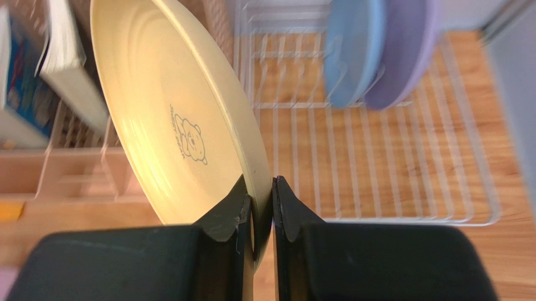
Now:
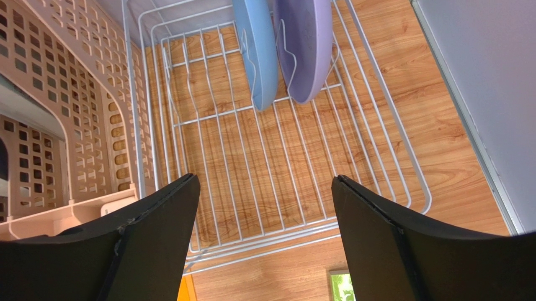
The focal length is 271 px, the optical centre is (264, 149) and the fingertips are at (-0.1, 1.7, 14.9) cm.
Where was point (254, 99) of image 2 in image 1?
[333, 97]
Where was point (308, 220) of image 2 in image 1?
[361, 216]
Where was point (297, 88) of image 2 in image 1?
[372, 96]
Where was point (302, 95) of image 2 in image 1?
[380, 103]
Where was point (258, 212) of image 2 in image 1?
[317, 200]
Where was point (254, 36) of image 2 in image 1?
[371, 35]
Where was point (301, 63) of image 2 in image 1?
[391, 73]
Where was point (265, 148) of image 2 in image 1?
[331, 145]
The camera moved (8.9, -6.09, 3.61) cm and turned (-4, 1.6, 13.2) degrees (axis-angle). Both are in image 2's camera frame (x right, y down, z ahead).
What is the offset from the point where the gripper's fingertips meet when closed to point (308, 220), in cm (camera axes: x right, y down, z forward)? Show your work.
In image 1: (361, 216)
Lens distortion: small
Corrected for the turn = (361, 216) rotated by (4, -1.6, -13.2) degrees = (362, 173)
Disparity in x = 362 - 308 = 54 px
Pixels from centre = 362 - 264 = 98 px
Depth = (focal length · move right - pixels from centre · move ahead) / disparity = (271 · 8.9 - 98 · 3.61) / 54 = (2411.9 - 353.78) / 54 = 2058.12 / 54 = 38.1 cm
Right of the camera = (x - centre x) · depth / focal length = (308 - 264) · 38.1 / 271 = 6.2 cm
Down from the camera = (y - centre y) · depth / focal length = (220 - 149) · 38.1 / 271 = 10.0 cm
From the fingertips = (right, down, depth) - fingertips = (6.2, 10.0, 38.1) - (-0.1, 1.7, 14.9) = (6.3, 8.3, 23.2) cm
If I closed now, would that point be between the fingertips? no
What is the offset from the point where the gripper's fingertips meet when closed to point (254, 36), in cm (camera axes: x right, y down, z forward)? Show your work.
In image 1: (371, 35)
Lens distortion: small
Corrected for the turn = (371, 35) rotated by (4, -1.6, -13.2) degrees = (334, -8)
Disparity in x = 334 - 254 = 80 px
Pixels from centre = 334 - 264 = 70 px
Depth = (focal length · move right - pixels from centre · move ahead) / disparity = (271 · 8.9 - 70 · 3.61) / 80 = (2411.9 - 252.7) / 80 = 2159.2 / 80 = 27.0 cm
Right of the camera = (x - centre x) · depth / focal length = (254 - 264) · 27.0 / 271 = -1.0 cm
Down from the camera = (y - centre y) · depth / focal length = (36 - 149) · 27.0 / 271 = -11.3 cm
From the fingertips = (right, down, depth) - fingertips = (-1.0, -11.3, 27.0) - (-0.1, 1.7, 14.9) = (-0.9, -13.0, 12.1) cm
If I closed now, would that point be between the fingertips? no
